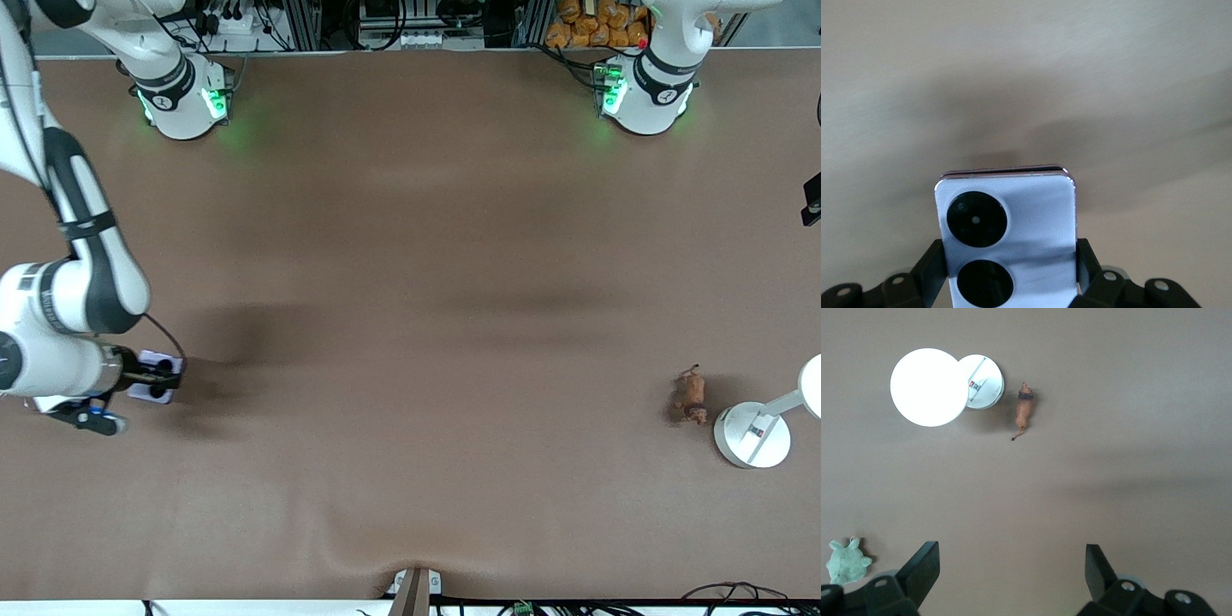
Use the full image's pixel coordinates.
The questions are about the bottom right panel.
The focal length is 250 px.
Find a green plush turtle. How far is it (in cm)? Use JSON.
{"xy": [846, 561], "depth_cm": 62.0}
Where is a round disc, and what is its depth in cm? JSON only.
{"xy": [927, 386], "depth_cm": 37.6}
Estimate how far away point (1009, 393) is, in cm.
59.0
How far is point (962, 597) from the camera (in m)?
0.665
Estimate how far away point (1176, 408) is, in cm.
58.5
